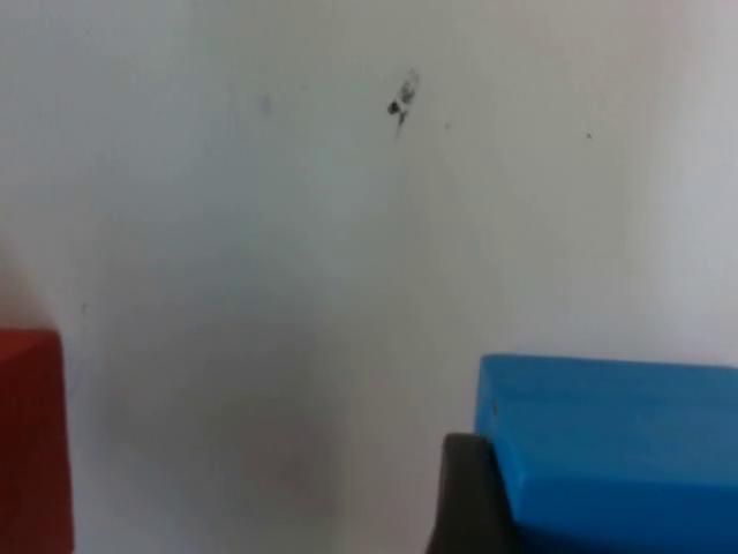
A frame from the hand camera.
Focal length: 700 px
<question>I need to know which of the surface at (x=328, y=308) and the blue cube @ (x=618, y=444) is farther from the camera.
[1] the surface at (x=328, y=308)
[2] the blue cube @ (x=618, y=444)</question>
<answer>[1]</answer>
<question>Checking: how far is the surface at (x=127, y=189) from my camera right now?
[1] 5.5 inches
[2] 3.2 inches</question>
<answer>[1]</answer>
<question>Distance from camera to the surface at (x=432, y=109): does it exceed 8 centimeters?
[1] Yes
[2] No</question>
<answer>[1]</answer>
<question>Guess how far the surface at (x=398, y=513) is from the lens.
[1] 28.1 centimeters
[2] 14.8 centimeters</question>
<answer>[2]</answer>
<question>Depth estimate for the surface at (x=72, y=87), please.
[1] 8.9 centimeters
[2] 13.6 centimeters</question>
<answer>[2]</answer>
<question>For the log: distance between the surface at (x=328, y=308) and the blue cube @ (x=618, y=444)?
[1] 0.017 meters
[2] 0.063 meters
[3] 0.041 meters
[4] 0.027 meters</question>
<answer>[2]</answer>
